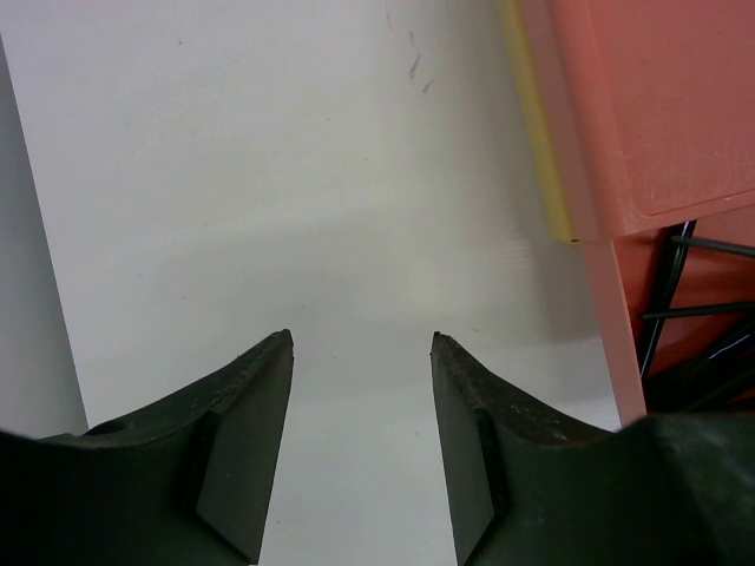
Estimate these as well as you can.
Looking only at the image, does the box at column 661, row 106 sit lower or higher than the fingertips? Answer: higher
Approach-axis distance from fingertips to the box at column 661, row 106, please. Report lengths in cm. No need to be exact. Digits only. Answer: 8
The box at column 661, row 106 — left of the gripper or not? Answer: no
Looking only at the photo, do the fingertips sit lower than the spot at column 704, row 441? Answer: no
